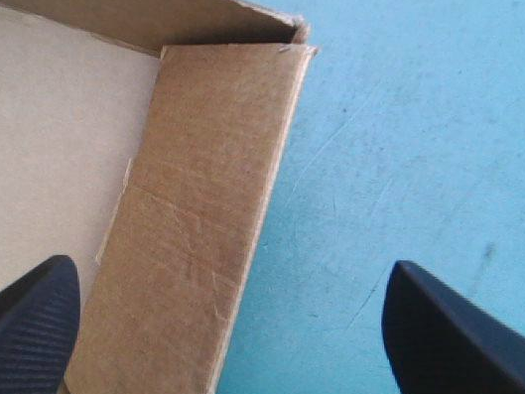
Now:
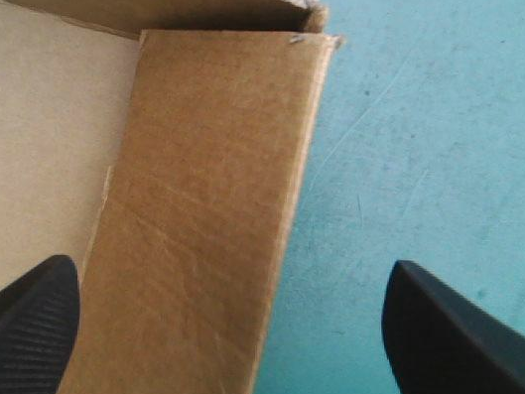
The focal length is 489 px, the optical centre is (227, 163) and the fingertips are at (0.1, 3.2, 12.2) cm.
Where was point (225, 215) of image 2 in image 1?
[223, 184]
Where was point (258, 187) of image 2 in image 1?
[250, 159]
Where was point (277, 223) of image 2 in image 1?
[262, 185]
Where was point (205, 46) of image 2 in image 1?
[215, 56]
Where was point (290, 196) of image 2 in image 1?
[273, 164]
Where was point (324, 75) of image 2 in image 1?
[303, 76]
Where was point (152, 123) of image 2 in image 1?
[168, 120]
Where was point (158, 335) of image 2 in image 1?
[166, 281]
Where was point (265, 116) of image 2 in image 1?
[258, 107]
